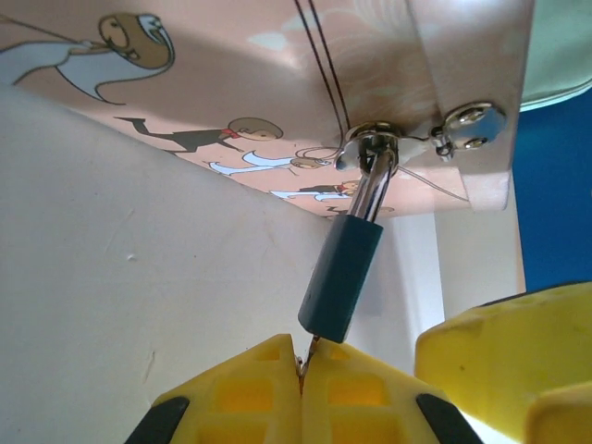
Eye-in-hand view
Q: What distance is there between the spot at column 384, row 372 and the padlock at column 340, row 277?
A: 0.021 m
Q: Depth check: which is nearer the camera, the spot at column 195, row 265 or the padlock at column 340, row 277?
A: the padlock at column 340, row 277
Q: Looking at this photo, what's the depth of the spot at column 252, row 73?
A: 0.067 m
Q: As seen in the photo, which lies farther from the camera: the spot at column 284, row 324 or the spot at column 64, row 60?
A: the spot at column 284, row 324
Q: What's the 3D distance the spot at column 278, row 213 to the spot at column 223, row 280?
A: 0.046 m
Q: What distance is the spot at column 223, row 280 from the camera at?
A: 0.118 m
Q: farther from camera: the spot at column 278, row 213 than the spot at column 384, row 372?
A: yes
